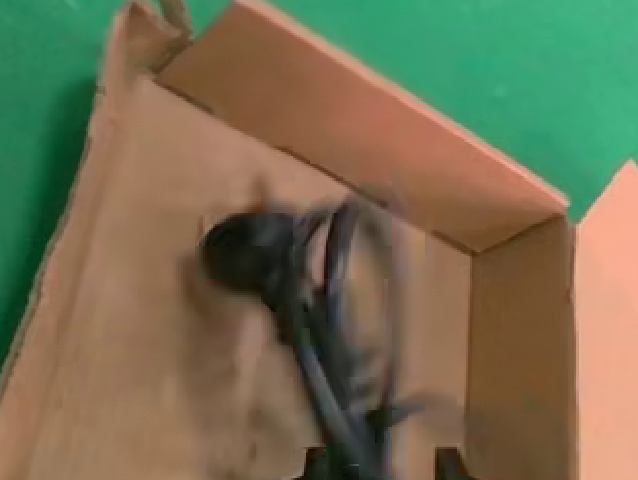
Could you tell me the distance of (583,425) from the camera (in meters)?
0.315

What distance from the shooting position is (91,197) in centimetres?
23.4

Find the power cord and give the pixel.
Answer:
(327, 294)

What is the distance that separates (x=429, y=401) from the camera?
334 mm

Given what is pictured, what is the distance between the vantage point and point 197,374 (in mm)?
270

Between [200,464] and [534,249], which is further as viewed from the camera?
[534,249]

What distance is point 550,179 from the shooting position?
0.435m

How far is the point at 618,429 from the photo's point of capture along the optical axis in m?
0.354

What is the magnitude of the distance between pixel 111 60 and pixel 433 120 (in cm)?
12.2

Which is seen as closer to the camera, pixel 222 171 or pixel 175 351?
pixel 175 351

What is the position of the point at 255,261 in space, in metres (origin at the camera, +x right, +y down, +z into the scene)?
(-0.021, 0.007, 0.267)

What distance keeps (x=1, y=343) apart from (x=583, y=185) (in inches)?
13.11

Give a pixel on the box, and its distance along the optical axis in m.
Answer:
[142,366], 0.258 m

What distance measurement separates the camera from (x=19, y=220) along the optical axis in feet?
0.809

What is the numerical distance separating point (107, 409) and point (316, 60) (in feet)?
0.427

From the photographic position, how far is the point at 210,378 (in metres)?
0.272

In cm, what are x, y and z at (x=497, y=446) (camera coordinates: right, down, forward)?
(7.2, 8.3, 32.8)

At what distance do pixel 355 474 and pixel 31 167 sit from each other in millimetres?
136
